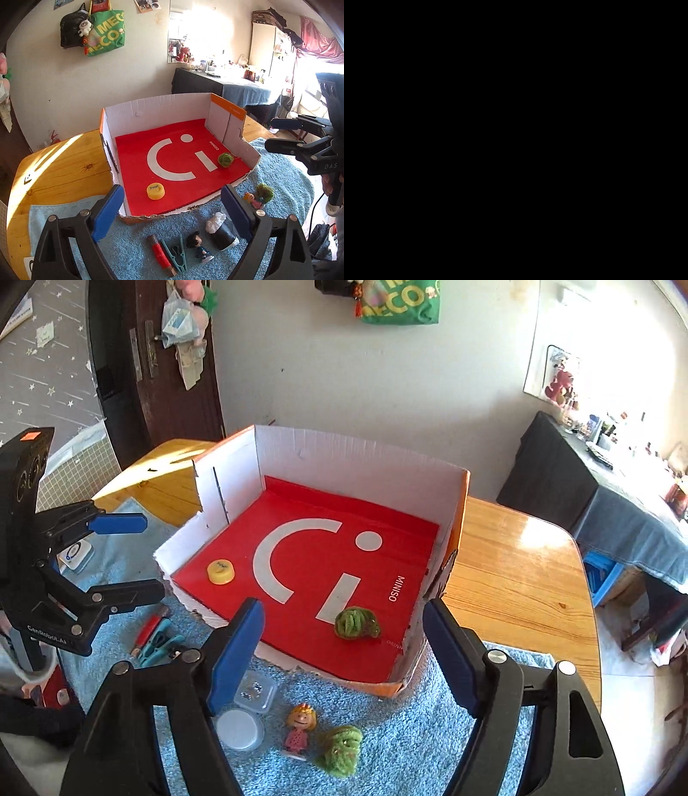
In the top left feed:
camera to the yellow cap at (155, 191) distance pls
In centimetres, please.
21
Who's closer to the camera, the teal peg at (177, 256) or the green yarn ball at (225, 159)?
teal peg
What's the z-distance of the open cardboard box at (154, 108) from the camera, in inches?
12
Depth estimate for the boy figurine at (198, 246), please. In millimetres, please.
147
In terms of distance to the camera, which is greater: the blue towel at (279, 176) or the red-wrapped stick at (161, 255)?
blue towel
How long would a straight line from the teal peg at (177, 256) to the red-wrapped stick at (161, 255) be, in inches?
1
